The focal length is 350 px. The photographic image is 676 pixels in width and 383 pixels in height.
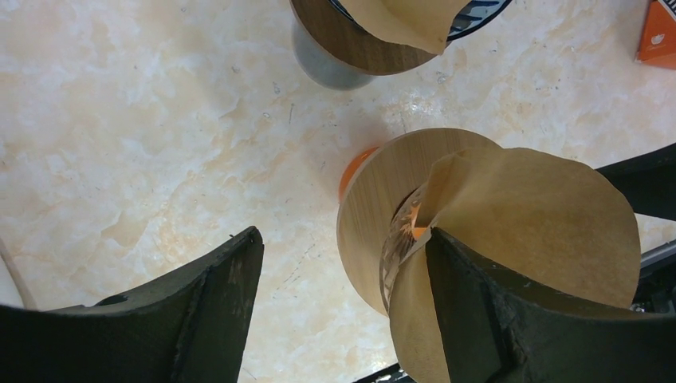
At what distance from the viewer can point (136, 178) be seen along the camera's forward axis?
1.006 ft

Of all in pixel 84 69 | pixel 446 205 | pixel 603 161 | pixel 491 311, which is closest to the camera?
pixel 491 311

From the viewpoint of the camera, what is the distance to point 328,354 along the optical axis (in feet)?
1.188

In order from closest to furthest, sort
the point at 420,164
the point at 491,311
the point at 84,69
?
the point at 491,311, the point at 420,164, the point at 84,69

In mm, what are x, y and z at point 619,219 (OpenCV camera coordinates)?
(103, 10, 127)

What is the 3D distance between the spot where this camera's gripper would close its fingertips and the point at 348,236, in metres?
0.042

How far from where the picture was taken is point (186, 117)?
11.95 inches

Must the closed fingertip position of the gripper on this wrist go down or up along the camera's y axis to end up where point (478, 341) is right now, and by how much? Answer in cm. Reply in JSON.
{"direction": "down", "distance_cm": 2.1}

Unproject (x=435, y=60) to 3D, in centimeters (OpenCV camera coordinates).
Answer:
(8.7, -12.4, 32.3)

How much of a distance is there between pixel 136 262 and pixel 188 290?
0.946ft

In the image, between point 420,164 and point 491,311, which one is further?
point 420,164

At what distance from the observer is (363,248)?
19.3 cm

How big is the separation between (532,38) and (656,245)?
0.279 metres

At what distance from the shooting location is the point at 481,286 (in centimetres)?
9.0

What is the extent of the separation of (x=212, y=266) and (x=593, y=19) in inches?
16.46

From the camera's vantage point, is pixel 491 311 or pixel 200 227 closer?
pixel 491 311

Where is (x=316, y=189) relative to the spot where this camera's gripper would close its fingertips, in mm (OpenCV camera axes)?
(-26, -21, 181)

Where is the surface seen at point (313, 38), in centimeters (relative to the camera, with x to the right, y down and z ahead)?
(-1.5, -7.7, 17.3)

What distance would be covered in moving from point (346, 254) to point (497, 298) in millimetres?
118

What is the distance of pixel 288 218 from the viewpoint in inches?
13.04

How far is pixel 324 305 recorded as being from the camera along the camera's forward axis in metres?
0.352

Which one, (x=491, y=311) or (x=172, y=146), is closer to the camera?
(x=491, y=311)

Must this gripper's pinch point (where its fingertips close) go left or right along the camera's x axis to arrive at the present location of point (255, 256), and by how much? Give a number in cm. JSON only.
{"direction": "left", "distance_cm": 3.5}

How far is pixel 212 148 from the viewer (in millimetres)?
311

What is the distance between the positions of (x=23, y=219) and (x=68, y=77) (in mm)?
131

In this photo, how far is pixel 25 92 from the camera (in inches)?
11.17

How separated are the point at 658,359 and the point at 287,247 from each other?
1.015ft
